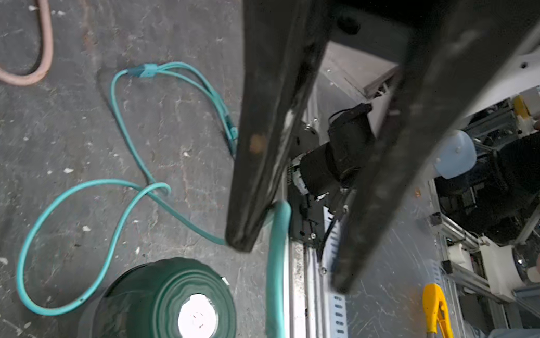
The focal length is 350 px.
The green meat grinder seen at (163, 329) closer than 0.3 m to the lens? Yes
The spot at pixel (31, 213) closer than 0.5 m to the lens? Yes
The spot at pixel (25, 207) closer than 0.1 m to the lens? No
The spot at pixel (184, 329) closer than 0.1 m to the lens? No
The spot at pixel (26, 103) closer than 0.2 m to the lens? No
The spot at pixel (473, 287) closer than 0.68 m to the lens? No
